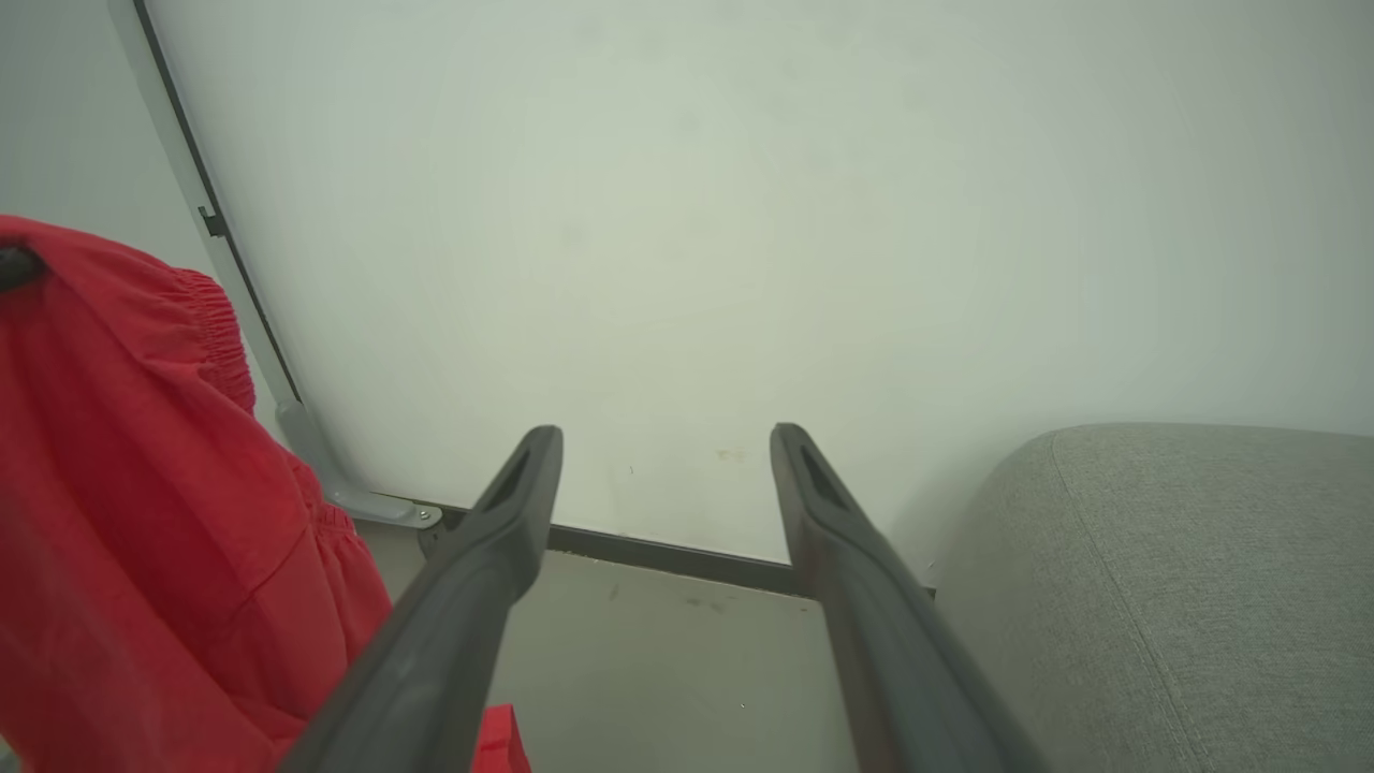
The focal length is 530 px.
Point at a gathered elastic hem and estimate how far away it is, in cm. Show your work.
Location: (208, 323)
Endpoints: (190, 270), (240, 407)
Apparent size = sqrt((240 - 190)^2 + (407 - 270)^2) = 146 px
Real size: about 5.5 cm
Distance = focal length * real size / apparent size = 530 * 5.5 / 146 = 20.0 cm
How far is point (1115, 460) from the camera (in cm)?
35.6
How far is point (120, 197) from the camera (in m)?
0.527
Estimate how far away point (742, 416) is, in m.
0.572
